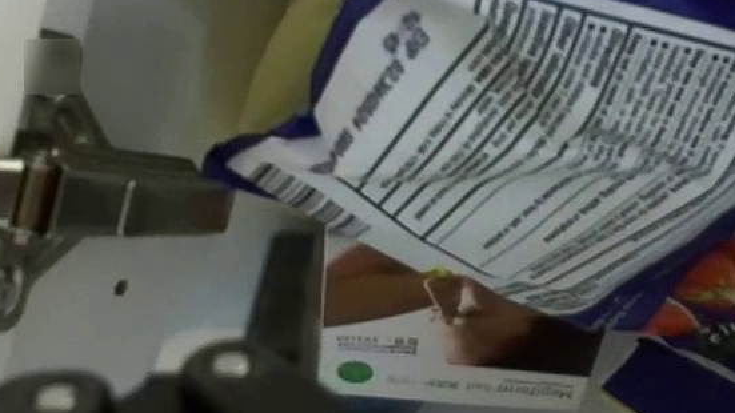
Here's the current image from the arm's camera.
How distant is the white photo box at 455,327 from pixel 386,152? approximately 0.142m
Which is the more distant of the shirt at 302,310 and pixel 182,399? I can't see the shirt here.
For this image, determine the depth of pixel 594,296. approximately 0.252m
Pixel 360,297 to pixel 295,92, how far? approximately 0.086m
